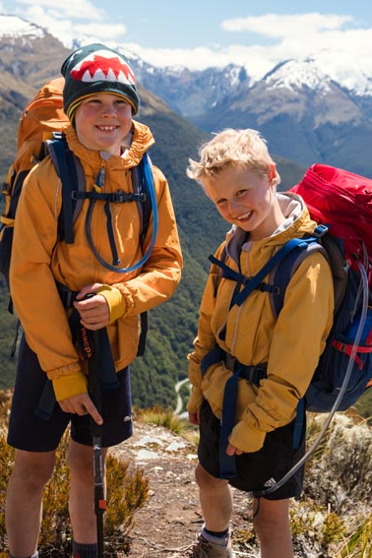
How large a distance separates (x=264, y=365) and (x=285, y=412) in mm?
264

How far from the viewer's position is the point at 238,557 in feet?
12.3

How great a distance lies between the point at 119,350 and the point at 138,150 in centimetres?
102

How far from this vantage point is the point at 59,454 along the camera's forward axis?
465 cm

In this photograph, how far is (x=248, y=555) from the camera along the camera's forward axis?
3.75 m

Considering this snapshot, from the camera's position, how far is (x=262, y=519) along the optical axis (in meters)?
2.87

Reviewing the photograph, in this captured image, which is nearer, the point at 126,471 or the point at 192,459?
the point at 126,471

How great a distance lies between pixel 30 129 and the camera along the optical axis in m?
3.09

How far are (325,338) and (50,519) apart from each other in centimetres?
209

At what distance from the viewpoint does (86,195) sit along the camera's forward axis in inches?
107

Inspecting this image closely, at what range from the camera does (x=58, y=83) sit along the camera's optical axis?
122 inches

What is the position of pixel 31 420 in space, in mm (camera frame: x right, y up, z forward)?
(-751, -685, 2801)

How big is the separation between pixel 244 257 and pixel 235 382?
1.96 ft

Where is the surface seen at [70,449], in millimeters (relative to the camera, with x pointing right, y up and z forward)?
(-610, -895, 3059)

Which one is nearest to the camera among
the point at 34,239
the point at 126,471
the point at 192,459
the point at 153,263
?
the point at 34,239

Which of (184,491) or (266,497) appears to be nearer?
(266,497)

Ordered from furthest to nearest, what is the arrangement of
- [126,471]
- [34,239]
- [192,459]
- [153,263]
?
1. [192,459]
2. [126,471]
3. [153,263]
4. [34,239]

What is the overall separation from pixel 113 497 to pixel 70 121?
2.48 metres

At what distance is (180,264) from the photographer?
10.5ft

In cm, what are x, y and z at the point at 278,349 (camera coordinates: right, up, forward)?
(40, -31, 258)

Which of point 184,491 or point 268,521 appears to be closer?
point 268,521

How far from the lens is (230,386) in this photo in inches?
109

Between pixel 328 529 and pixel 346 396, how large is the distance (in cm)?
163
